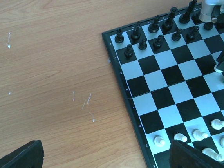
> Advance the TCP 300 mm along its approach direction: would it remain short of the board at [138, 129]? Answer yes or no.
no
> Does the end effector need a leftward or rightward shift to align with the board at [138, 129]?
right
